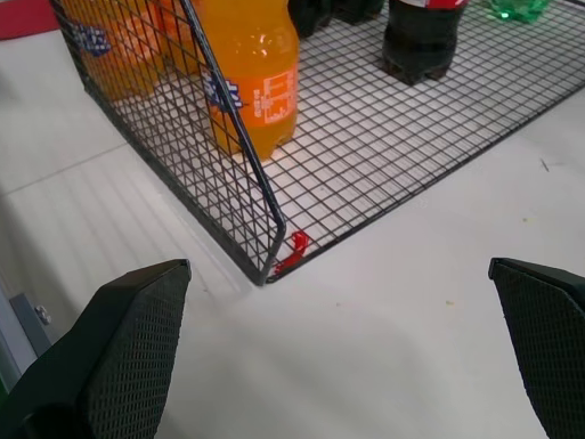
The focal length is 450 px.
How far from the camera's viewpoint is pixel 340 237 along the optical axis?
25.2cm

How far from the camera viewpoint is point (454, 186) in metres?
0.281

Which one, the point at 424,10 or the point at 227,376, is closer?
the point at 227,376

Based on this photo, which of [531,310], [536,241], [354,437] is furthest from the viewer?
[536,241]

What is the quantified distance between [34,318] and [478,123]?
30.2 centimetres

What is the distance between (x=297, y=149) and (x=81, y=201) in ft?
0.459

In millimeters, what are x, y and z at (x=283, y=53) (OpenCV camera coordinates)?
(-5, -96, 260)

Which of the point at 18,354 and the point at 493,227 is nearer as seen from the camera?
the point at 18,354

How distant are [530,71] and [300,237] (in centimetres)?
27.1

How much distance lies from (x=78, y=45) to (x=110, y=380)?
1.080ft

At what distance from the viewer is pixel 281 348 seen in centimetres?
20.8

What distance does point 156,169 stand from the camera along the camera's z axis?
11.56 inches

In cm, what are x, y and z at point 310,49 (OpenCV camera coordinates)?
(1.6, -15.0, 39.7)

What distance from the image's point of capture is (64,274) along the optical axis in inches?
9.36

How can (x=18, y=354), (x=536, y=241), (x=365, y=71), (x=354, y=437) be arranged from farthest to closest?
(x=365, y=71) > (x=536, y=241) > (x=354, y=437) > (x=18, y=354)

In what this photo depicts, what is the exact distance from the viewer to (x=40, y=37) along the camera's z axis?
41.1 cm

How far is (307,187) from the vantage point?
0.924 ft

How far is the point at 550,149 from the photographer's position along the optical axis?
1.001 ft

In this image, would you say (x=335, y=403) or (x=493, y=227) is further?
(x=493, y=227)

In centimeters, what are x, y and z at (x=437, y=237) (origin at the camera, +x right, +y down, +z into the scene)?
(8.2, 1.0, 25.2)

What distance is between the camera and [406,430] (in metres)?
0.182

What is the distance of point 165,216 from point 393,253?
0.438 ft

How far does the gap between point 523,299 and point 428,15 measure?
0.297 meters
